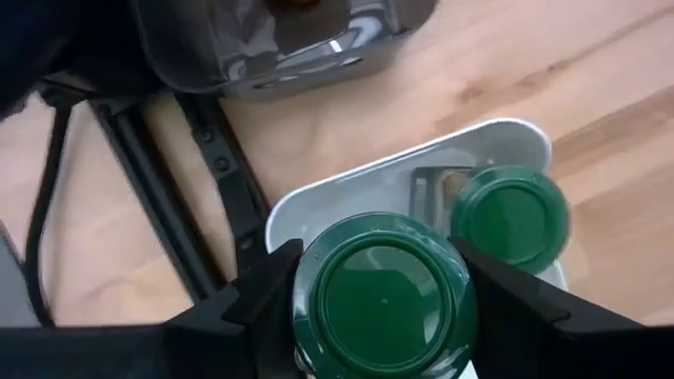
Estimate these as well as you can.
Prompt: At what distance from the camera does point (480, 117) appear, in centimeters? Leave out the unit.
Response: 23

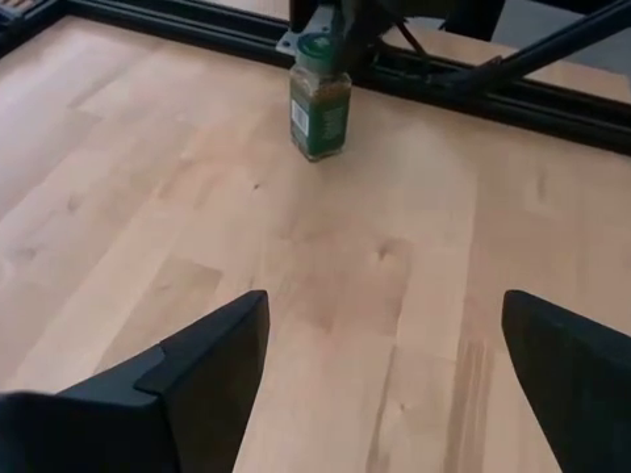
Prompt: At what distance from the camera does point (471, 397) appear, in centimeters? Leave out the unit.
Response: 29

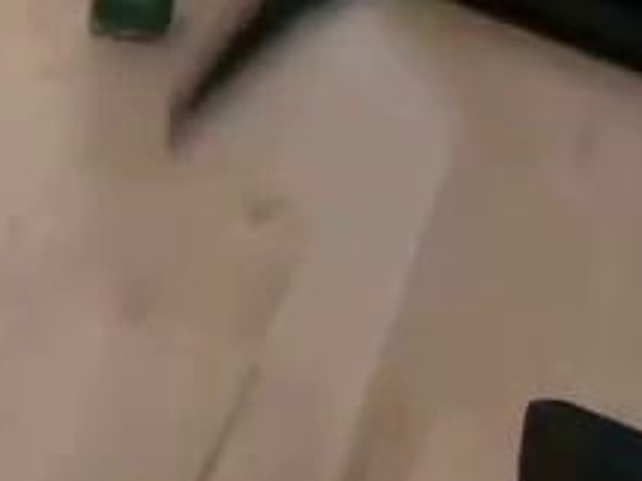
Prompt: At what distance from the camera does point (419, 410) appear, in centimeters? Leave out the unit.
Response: 40

